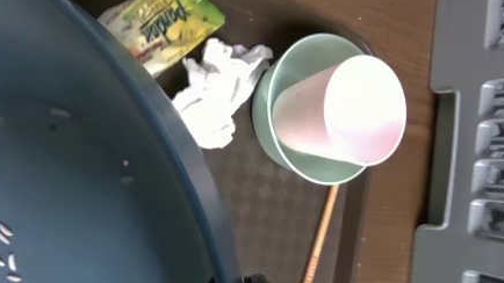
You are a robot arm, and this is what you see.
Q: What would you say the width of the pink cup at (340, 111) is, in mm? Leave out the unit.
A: 92
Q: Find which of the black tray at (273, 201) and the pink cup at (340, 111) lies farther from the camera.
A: black tray
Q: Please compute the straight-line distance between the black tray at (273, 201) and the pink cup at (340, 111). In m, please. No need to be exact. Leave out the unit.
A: 0.11
